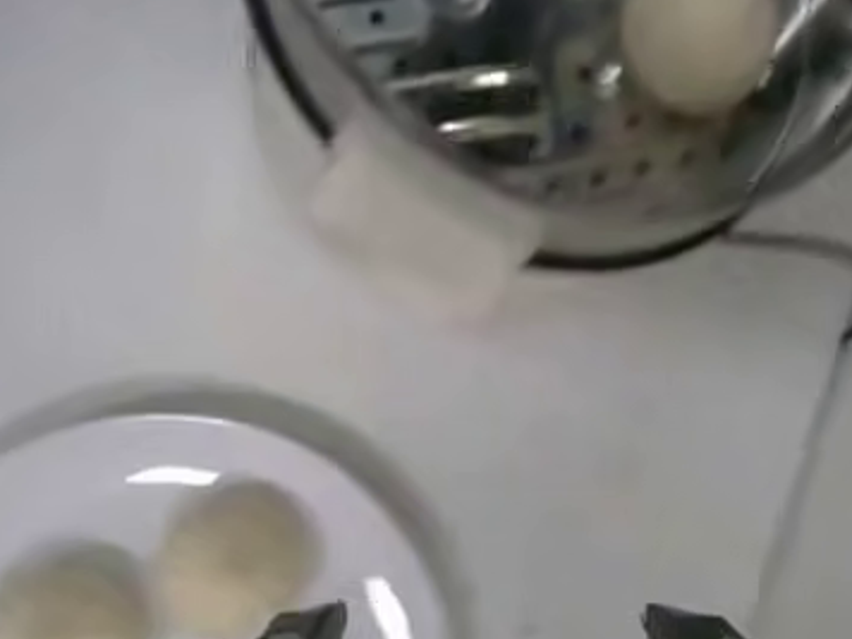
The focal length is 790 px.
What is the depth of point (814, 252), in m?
0.54
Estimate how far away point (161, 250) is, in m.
0.44
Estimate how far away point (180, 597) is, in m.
0.42
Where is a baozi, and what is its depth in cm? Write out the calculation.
Position in the image: (238, 554)
Edges: (172, 621), (294, 499)
Size in the image = sqrt((294 - 172)^2 + (621 - 499)^2) = 173 px
Physical size: about 9.1 cm
Distance from the camera = focal length * physical size / size in the image = 790 * 9.1 / 173 = 41.6 cm
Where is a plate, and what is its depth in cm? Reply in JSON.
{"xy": [393, 554], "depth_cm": 43.8}
